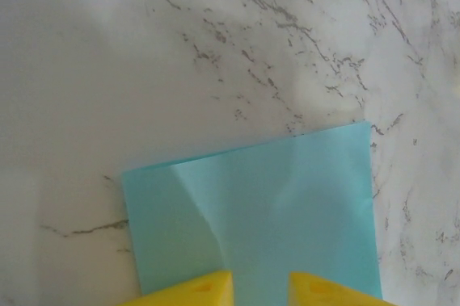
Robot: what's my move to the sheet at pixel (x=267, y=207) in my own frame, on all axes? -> Seen from the gripper's frame, the fingertips reach the sheet at pixel (x=267, y=207) by moving 0.2cm right, 2.0cm up and 1.4cm forward.
